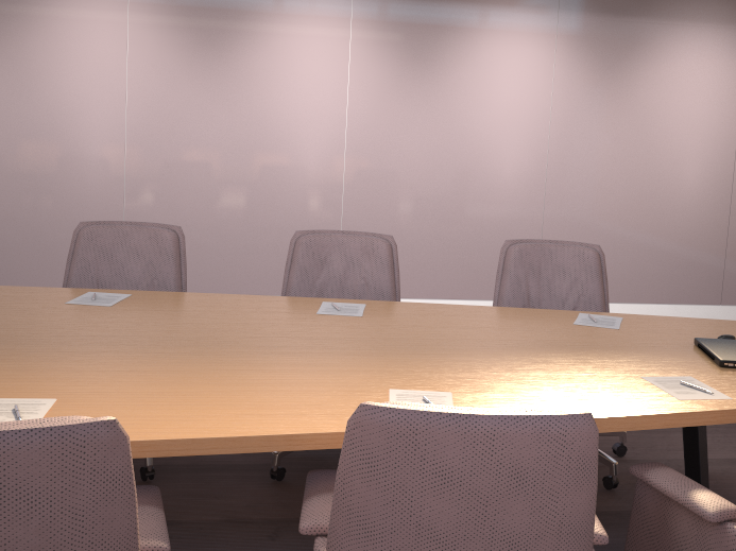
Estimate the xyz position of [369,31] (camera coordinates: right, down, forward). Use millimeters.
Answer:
(8, -1773, 6768)

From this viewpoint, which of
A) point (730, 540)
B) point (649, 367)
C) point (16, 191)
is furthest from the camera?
point (16, 191)

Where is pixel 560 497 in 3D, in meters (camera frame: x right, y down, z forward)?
(0.37, 0.43, 1.82)

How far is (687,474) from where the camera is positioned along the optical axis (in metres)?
3.72

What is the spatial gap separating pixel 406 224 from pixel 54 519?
18.2 ft

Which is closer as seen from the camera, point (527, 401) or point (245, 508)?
point (527, 401)

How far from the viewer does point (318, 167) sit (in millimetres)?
6890

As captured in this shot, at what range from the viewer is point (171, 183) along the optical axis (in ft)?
22.2

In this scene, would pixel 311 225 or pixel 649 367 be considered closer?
pixel 649 367

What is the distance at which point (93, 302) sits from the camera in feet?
11.5

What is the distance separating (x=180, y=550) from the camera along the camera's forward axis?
10.6ft

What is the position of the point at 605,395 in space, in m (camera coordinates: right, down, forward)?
(0.66, 0.33, 2.61)

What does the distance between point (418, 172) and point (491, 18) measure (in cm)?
126

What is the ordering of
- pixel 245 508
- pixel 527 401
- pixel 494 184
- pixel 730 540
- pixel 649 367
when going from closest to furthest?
pixel 730 540
pixel 527 401
pixel 649 367
pixel 245 508
pixel 494 184

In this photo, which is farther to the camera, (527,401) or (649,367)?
(649,367)

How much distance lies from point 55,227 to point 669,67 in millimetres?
4718

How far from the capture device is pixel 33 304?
11.2 ft

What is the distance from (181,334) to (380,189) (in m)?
4.06

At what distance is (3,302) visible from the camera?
3.43 meters

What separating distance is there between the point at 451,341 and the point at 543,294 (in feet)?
4.16

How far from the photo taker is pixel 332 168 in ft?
22.7

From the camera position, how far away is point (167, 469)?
394 centimetres

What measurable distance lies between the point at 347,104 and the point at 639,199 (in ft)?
7.90
